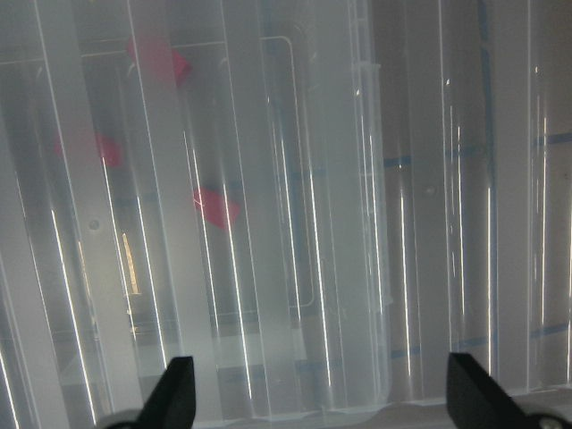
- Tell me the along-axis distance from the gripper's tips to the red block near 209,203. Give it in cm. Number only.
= 31.5
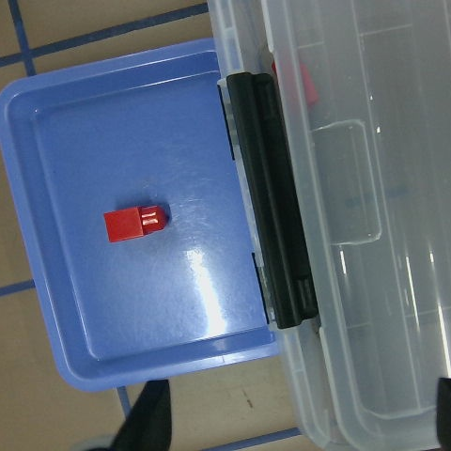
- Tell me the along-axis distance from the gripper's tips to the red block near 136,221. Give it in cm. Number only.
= 28.8
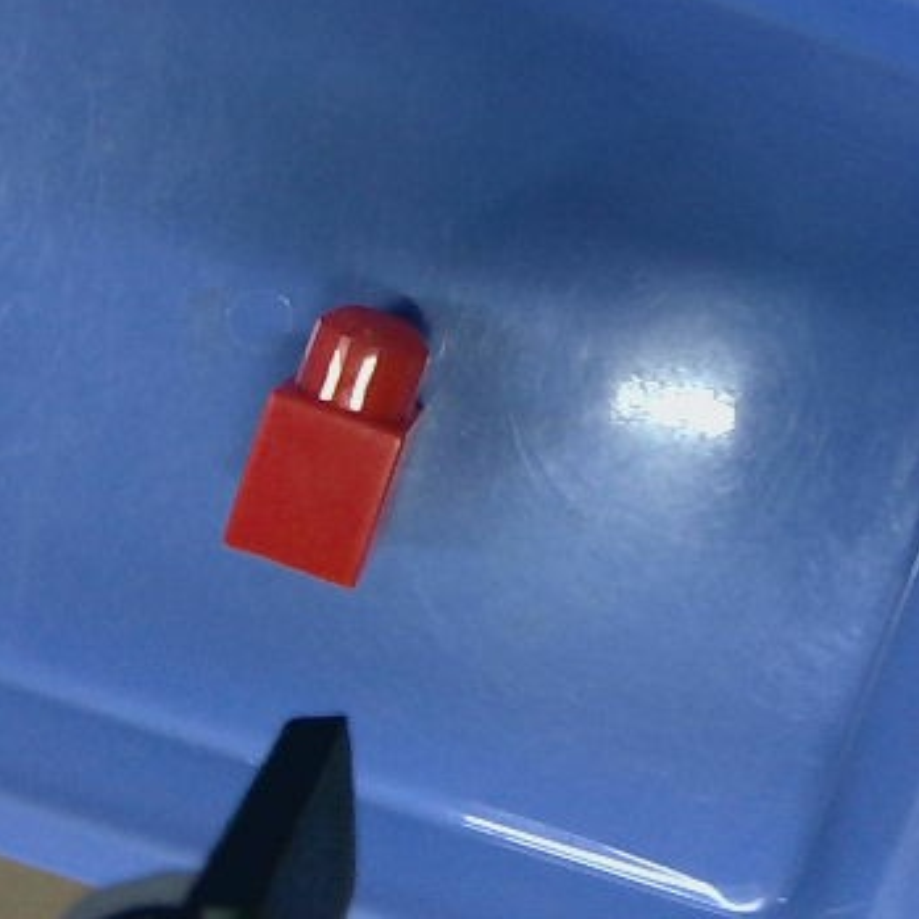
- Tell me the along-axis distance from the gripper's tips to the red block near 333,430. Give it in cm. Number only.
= 10.7
